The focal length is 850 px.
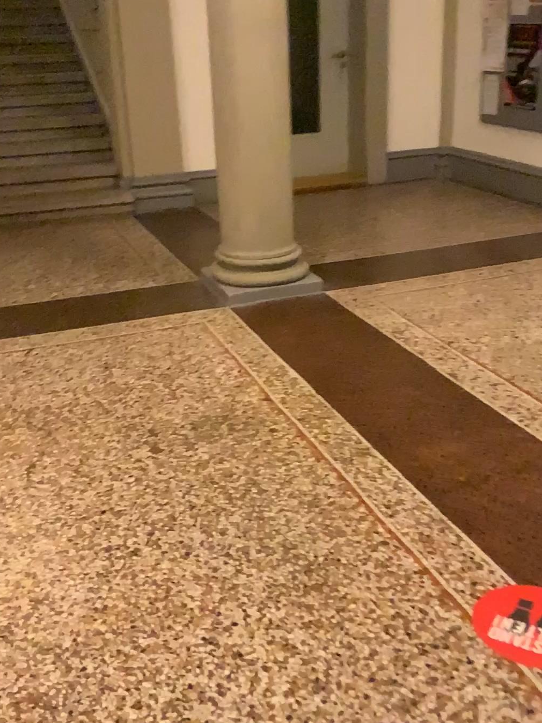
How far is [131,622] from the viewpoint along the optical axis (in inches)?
82.6

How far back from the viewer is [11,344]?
3884 millimetres

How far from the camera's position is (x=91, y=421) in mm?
3121

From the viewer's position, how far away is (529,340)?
371 cm

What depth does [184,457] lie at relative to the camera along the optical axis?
2860 millimetres

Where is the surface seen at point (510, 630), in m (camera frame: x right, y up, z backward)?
(0.57, -0.64, -2.03)

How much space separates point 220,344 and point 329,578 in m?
1.73

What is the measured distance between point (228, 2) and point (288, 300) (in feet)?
4.74

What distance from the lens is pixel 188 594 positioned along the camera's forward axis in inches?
86.4

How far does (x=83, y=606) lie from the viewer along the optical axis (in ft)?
7.08

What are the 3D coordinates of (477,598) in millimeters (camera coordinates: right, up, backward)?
(518, -593, -2141)

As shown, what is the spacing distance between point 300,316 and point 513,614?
2236 millimetres

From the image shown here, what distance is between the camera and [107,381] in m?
3.47

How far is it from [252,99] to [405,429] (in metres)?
1.94

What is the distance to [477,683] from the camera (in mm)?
1889

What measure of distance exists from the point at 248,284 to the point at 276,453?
5.42ft

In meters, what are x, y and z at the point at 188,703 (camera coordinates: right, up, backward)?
(-0.18, -0.74, -1.85)

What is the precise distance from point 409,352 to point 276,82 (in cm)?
151
